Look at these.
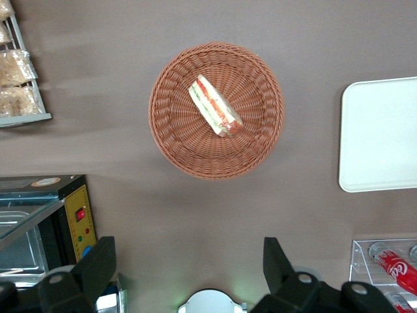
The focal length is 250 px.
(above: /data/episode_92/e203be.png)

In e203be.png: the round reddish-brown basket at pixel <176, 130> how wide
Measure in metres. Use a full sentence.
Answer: The round reddish-brown basket at pixel <176, 130> measures 0.293 m across.
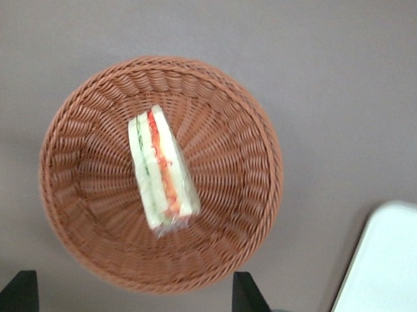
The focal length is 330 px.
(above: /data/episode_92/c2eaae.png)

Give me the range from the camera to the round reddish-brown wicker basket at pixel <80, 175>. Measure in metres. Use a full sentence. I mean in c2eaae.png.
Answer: The z-distance from the camera to the round reddish-brown wicker basket at pixel <80, 175> is 0.446 m.
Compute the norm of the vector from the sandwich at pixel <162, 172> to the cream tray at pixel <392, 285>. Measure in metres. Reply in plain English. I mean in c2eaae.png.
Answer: Straight-line distance, the sandwich at pixel <162, 172> to the cream tray at pixel <392, 285>: 0.387 m.
